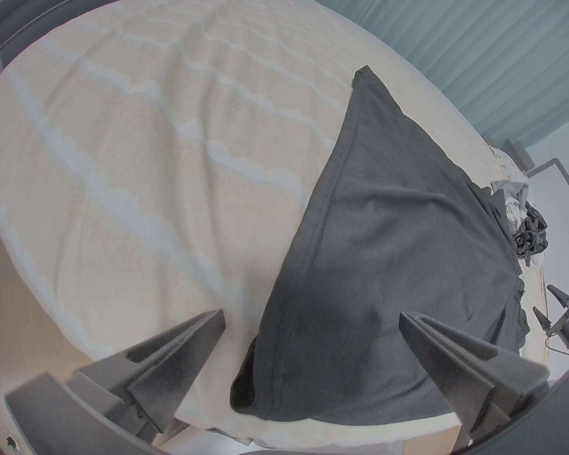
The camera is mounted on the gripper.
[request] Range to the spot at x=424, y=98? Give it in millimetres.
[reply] Approx. 424 mm.
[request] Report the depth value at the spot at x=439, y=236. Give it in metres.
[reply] Approx. 0.167 m.
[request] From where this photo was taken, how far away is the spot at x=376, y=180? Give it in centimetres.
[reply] Approx. 16.3 cm.
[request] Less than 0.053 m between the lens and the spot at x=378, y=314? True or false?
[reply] False.
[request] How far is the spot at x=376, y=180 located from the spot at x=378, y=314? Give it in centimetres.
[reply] Approx. 11.8 cm.
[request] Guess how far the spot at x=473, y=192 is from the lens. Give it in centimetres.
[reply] Approx. 26.9 cm.
